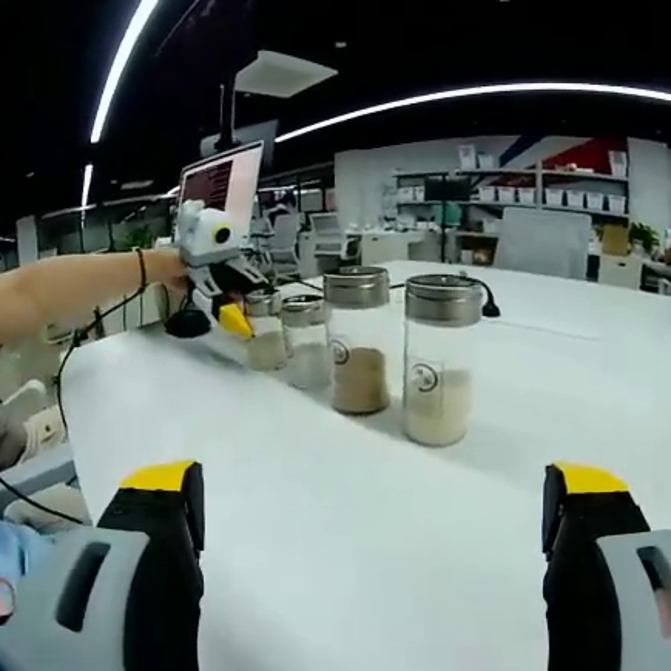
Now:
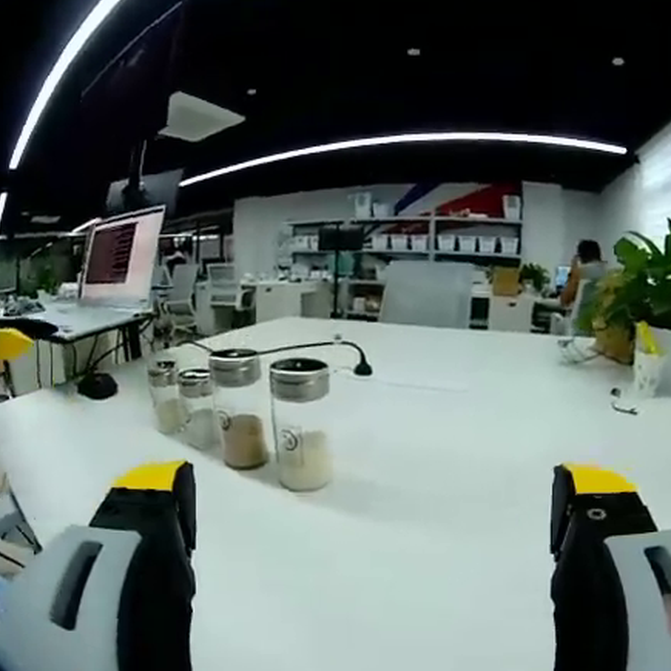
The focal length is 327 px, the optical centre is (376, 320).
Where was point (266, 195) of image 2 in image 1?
[366, 147]
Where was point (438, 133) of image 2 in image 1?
[540, 82]
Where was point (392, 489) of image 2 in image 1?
[539, 449]
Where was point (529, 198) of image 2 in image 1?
[635, 155]
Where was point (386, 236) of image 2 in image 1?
[493, 188]
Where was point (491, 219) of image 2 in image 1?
[597, 175]
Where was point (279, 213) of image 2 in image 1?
[382, 165]
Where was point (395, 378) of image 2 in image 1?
[526, 322]
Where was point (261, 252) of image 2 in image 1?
[365, 203]
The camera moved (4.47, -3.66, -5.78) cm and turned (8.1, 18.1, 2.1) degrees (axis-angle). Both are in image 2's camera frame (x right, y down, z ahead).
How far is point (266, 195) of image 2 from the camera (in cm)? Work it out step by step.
In image 1: (366, 147)
Lens distortion: too large to triangulate
Depth: about 541.5 cm
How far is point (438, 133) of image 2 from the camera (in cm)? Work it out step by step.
In image 1: (540, 82)
Lens distortion: too large to triangulate
Depth: about 322.5 cm
